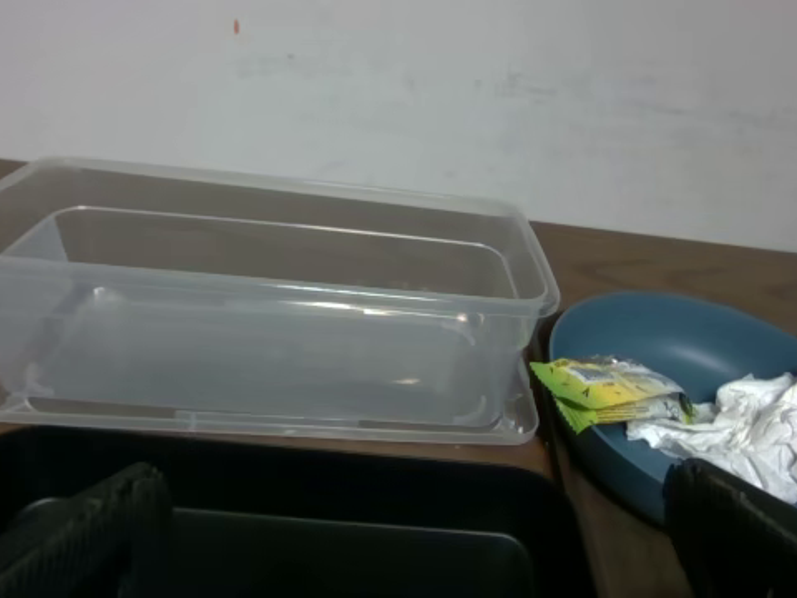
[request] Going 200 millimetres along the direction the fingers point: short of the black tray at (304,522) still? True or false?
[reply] false
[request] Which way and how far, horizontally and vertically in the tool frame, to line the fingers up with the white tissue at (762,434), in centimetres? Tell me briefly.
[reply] Go 20.6 centimetres to the right and 13.7 centimetres down.
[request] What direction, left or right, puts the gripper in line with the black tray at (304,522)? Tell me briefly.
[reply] The black tray at (304,522) lies to the gripper's left.
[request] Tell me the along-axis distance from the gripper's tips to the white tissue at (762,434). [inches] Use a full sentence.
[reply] In the pointing direction, the distance still to close between the jaws and the white tissue at (762,434) is 7.0 inches.
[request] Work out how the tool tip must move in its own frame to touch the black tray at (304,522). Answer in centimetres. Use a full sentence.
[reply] You'd move 5.4 centimetres to the left, 14.5 centimetres down and 12.1 centimetres forward.
